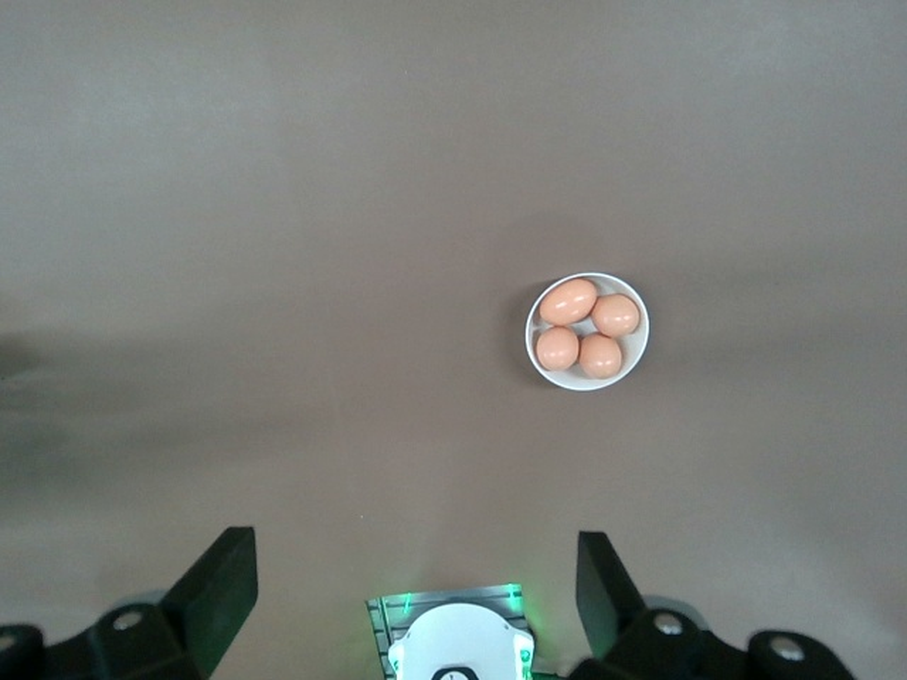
The end effector points straight at the top egg seen at (569, 303) after shifting 121 mm to the right and 54 mm up.
To be level with the small white bowl seen at (571, 378), the gripper must still advance 379 mm.
To line up with the small white bowl seen at (571, 378), the gripper must shift right.
For the fingertips to be even with the top egg seen at (569, 303), the arm must advance 367 mm.
